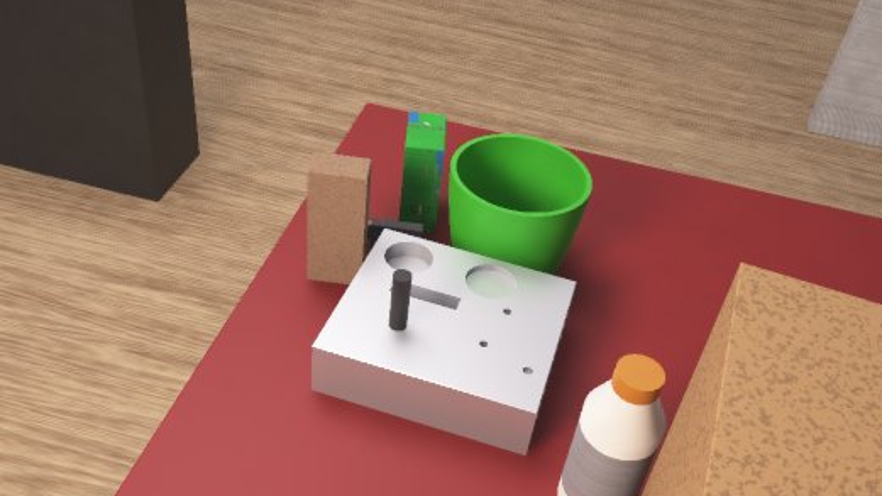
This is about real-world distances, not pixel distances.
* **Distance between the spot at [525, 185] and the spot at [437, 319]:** 0.206 m
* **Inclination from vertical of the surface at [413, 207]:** 0°
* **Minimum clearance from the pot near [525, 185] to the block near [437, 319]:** 0.009 m
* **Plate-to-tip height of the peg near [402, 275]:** 0.048 m
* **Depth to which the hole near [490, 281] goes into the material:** 0.006 m
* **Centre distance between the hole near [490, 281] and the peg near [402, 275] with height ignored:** 0.092 m
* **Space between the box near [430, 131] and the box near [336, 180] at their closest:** 0.060 m
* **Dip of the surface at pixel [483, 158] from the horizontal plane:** 86°
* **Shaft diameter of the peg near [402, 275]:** 0.014 m
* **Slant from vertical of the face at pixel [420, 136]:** 90°
